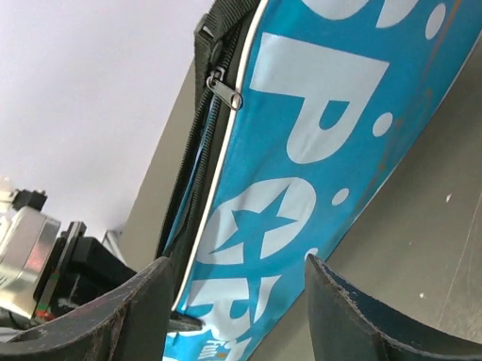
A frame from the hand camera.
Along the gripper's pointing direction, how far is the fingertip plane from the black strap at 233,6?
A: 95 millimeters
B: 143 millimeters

A

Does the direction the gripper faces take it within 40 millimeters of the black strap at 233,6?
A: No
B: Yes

A

